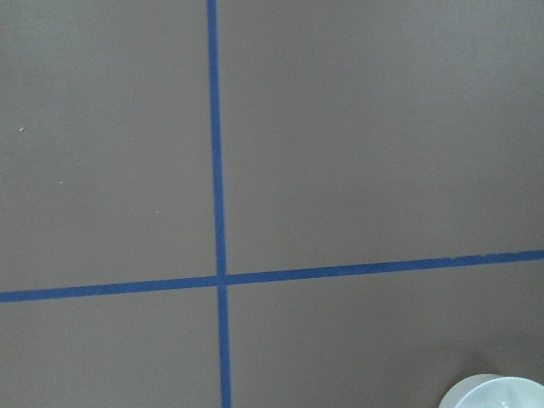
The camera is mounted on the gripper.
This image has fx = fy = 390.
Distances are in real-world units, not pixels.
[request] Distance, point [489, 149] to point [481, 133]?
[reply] 18 millimeters.
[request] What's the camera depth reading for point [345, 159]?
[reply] 413 millimeters.
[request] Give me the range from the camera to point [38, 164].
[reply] 410 millimeters.
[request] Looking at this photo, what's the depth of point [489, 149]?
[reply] 415 millimeters.
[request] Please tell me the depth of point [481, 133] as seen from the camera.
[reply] 416 millimeters.
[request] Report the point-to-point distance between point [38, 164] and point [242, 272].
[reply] 240 millimeters.
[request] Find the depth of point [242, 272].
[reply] 402 millimeters.
